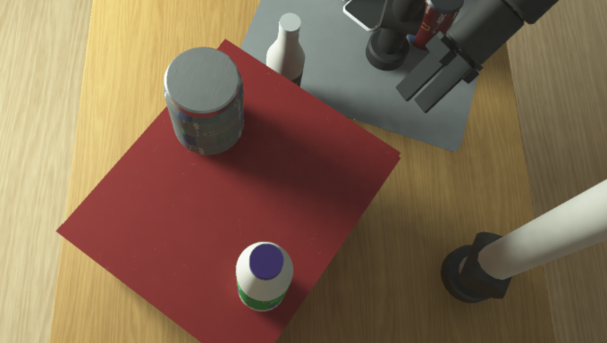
Operator: What is the distance between the camera and the jar at (205, 100) in cm? Roughly is fine. Return JSON.
Robot: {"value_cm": 58}
Operator: Which is closer: the surface at (265, 87), the can at (438, 12)? Return JSON.
Robot: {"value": "surface at (265, 87)"}
Operator: Give me the depth of the bottle at (264, 275). [cm] Roughly is fine. Return JSON.
Robot: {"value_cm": 49}
Operator: I want to know how far the surface at (37, 281) is from the camera. [cm] Roughly is fine. Return JSON.
Robot: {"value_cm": 160}
Operator: How far away does the surface at (403, 59) sit from the point where this was shot in cm? Roughly is fine. Return JSON.
Robot: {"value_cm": 103}
Operator: between the surface at (507, 276) and the surface at (377, 125) which is further from camera
Return JSON.
Robot: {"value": "surface at (377, 125)"}
Operator: If you measured from the camera, would the surface at (470, 238) or the surface at (254, 60) be closer? Return JSON.
Robot: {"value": "surface at (254, 60)"}
